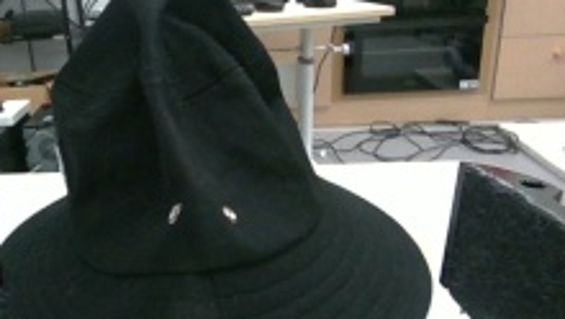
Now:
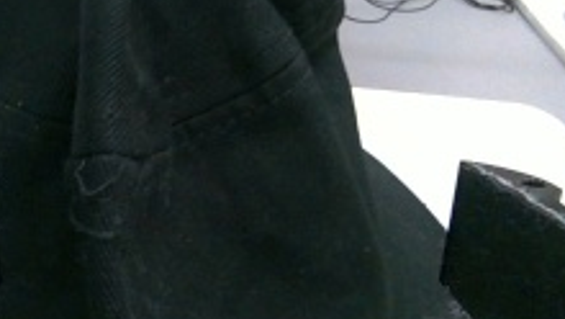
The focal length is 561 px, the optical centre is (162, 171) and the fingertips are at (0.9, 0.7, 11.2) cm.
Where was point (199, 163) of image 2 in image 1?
[197, 117]
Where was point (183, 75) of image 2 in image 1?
[186, 77]
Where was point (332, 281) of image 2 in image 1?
[275, 173]
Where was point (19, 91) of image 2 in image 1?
[112, 87]
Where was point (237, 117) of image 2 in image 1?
[213, 95]
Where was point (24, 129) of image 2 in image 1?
[116, 100]
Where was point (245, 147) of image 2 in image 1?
[219, 108]
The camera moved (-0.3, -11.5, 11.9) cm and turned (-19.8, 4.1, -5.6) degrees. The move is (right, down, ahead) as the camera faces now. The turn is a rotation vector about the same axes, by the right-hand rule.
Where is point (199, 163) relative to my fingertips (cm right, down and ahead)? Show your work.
Same point in image 1: (197, 117)
Lens distortion: small
Without the rotation = (197, 117) rotated by (19.8, -4.1, 5.6) degrees = (174, -91)
Disparity in y = -91 − 163 = -254 px
Pixels from centre = -91 − 171 = -262 px
Depth = (focal length × move down − pixels from centre × move ahead) / disparity = (561 × (-11.5) − (-262) × 11.9) / (-254) = (-6451.5 − (-3117.8)) / (-254) = -3333.7 / (-254) = 13.1 cm
Right of the camera = (x − centre x) × depth / focal length = (199 − 162) × 13.1 / 561 = 0.9 cm
Down from the camera = (y − centre y) × depth / focal length = (163 − 171) × 13.1 / 561 = -0.2 cm
From the fingertips = (right, down, depth) − fingertips = (0.9, -0.2, 13.1) − (0.9, 0.7, 11.2) = (0.0, -0.9, 1.9) cm
Between the fingers? no
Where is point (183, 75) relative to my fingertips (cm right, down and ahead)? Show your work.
Same point in image 1: (186, 77)
Lens distortion: small
Without the rotation = (186, 77) rotated by (19.8, -4.1, 5.6) degrees = (167, -142)
Disparity in y = -142 − 75 = -217 px
Pixels from centre = -142 − 171 = -313 px
Depth = (focal length × move down − pixels from centre × move ahead) / disparity = (561 × (-11.5) − (-313) × 11.9) / (-217) = (-6451.5 − (-3724.7)) / (-217) = -2726.8 / (-217) = 12.6 cm
Right of the camera = (x − centre x) × depth / focal length = (183 − 162) × 12.6 / 561 = 0.5 cm
Down from the camera = (y − centre y) × depth / focal length = (75 − 171) × 12.6 / 561 = -2.2 cm
From the fingertips = (right, down, depth) − fingertips = (0.5, -2.2, 12.6) − (0.9, 0.7, 11.2) = (-0.4, -2.9, 1.4) cm
Between the fingers? no
